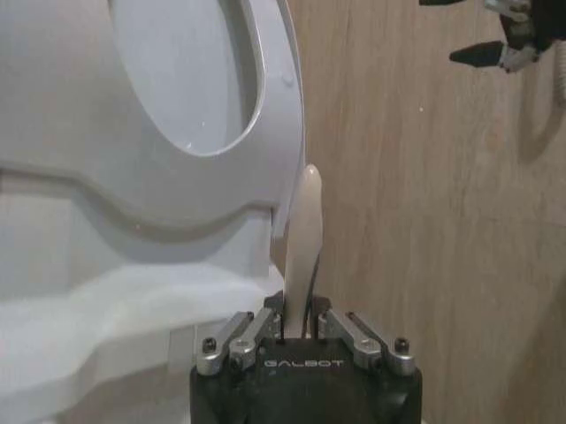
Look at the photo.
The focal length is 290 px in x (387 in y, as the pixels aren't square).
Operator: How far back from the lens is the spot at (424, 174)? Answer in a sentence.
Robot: It's 63.2 cm away.
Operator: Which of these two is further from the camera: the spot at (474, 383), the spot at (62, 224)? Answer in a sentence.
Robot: The more distant is the spot at (474, 383).
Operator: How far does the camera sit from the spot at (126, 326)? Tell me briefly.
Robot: Close to 27.5 cm.
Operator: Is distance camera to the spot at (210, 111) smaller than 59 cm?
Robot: Yes.
